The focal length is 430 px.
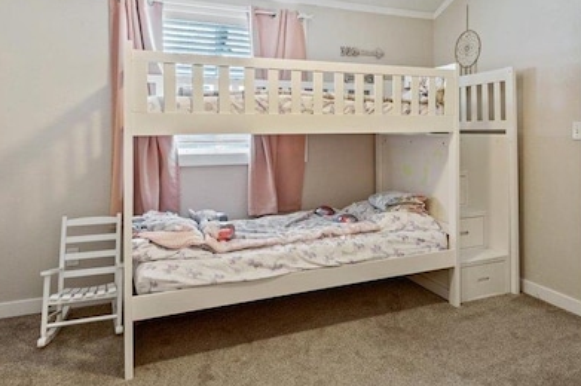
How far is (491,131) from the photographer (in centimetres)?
320

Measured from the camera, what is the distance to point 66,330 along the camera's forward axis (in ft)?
9.47

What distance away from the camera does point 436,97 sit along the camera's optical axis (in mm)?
2806

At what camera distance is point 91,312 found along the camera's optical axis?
3154 mm

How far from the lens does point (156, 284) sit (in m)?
2.29

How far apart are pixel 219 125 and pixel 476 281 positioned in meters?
2.13

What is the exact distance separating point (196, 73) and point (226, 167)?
1.32 meters

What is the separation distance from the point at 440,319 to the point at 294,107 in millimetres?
1646

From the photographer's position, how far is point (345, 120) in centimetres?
253

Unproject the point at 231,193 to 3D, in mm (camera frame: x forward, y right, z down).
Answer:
(3525, -466, -7)

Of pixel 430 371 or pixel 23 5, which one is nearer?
pixel 430 371

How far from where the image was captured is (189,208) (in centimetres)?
342

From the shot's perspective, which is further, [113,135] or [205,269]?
[113,135]

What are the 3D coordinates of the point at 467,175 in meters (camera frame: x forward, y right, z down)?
(3.38, 1.46, -0.15)

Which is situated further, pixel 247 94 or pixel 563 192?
pixel 563 192

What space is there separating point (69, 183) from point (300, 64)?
6.20ft

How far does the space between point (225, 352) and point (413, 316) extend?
3.99ft

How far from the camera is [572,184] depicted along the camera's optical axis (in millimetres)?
2722

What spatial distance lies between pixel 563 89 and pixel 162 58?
2569mm

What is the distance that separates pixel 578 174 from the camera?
8.77 ft

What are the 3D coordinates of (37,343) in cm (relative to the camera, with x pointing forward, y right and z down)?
(267, -143, 85)
